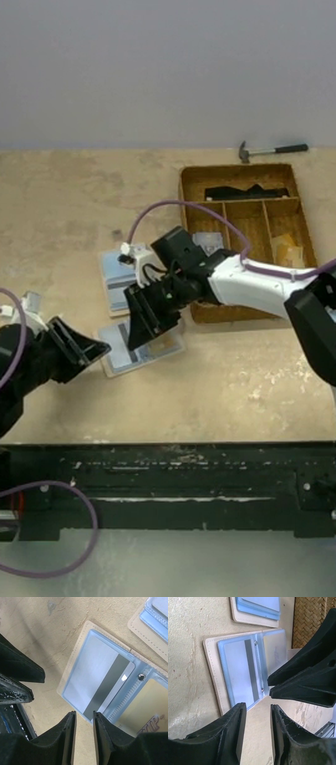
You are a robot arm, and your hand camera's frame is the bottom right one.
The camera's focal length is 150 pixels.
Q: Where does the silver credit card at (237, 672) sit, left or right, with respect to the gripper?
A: I'm going with left.
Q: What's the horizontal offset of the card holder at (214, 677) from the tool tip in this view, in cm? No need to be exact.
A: Around 5 centimeters left.
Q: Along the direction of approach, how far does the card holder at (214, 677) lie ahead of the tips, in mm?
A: 30 millimeters forward.
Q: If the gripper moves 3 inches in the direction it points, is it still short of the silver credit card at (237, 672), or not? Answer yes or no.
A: No.
